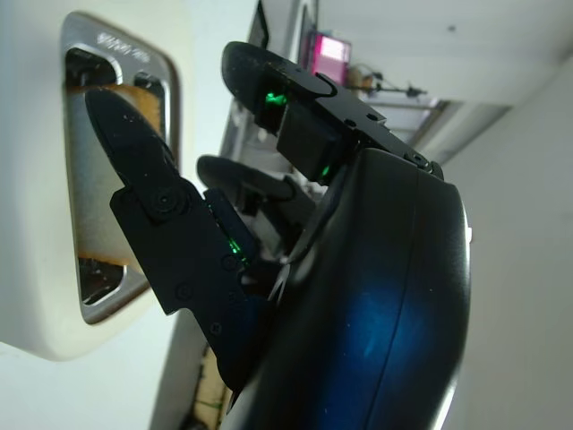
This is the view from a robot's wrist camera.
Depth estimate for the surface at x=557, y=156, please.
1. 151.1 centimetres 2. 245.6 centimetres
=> 2
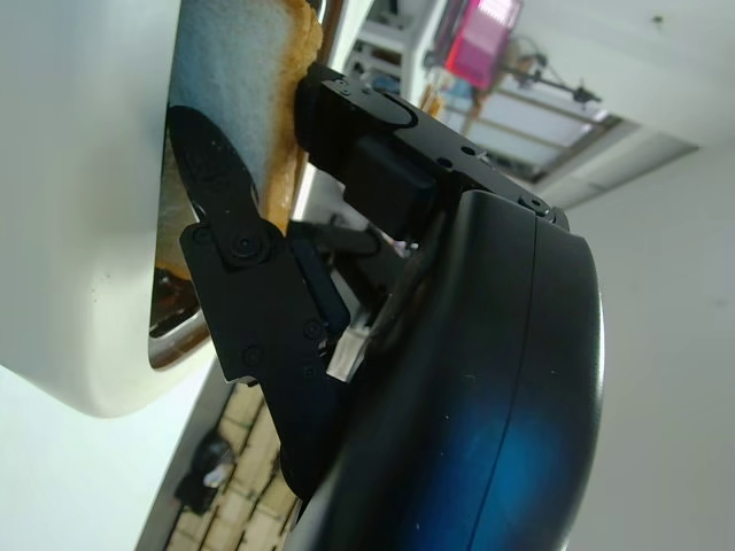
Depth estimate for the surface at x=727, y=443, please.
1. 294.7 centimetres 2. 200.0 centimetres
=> 2
